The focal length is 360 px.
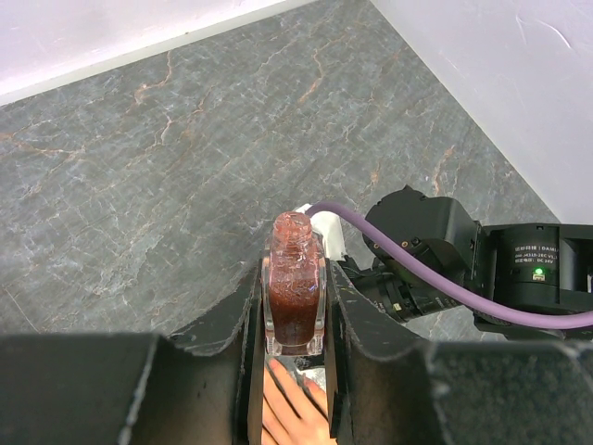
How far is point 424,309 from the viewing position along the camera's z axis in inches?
12.08

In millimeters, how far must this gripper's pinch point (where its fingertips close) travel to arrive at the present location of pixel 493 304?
136

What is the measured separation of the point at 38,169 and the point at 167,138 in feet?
0.507

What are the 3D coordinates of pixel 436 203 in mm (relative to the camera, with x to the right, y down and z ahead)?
(93, -14, 248)

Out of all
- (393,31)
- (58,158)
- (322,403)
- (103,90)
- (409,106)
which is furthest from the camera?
(393,31)

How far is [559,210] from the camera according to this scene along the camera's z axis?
0.687 metres

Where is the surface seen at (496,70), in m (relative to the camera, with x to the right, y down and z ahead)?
(0.352, -0.277, 0.649)

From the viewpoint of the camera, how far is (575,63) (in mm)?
558

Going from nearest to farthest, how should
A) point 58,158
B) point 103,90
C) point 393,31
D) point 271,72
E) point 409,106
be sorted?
point 58,158 → point 103,90 → point 271,72 → point 409,106 → point 393,31

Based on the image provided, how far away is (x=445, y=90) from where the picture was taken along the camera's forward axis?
2.244 feet

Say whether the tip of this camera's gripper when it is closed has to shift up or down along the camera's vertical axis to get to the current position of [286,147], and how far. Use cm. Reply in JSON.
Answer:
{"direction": "up", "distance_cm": 13.2}

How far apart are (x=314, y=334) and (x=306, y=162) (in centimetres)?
44.1

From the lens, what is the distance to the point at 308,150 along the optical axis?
1.798 feet

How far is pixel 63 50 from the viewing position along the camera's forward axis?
1.542 ft

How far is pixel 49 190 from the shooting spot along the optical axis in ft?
1.394

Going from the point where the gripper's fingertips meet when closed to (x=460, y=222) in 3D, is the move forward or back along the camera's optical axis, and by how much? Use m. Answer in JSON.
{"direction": "forward", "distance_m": 0.098}

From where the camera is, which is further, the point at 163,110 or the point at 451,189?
the point at 451,189

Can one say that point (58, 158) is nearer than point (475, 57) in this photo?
Yes

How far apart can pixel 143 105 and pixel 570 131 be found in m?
0.686

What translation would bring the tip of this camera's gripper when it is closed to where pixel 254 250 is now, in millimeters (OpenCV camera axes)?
(-60, 16, 321)

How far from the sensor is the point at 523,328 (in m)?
0.243

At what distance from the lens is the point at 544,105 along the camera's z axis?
0.620 meters

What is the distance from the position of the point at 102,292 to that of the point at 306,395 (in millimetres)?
259

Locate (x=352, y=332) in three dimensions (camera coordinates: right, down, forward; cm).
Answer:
(1.1, 2.4, 8.1)

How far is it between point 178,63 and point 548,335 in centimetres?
55.5

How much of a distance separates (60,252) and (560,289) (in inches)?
18.61

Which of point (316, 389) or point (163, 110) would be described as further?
point (163, 110)
